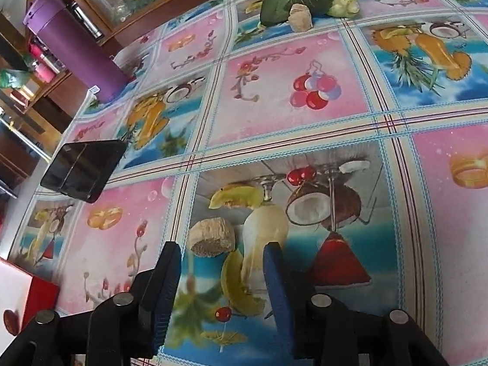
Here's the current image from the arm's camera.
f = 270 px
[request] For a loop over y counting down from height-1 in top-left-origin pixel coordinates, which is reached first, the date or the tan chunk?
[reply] the date
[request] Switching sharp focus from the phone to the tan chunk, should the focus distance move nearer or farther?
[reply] nearer
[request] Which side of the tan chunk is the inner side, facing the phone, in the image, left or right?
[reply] left
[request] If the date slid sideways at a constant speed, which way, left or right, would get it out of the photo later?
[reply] right
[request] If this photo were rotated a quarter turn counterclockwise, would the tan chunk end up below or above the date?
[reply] above
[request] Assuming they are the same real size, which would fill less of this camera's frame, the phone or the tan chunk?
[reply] the phone
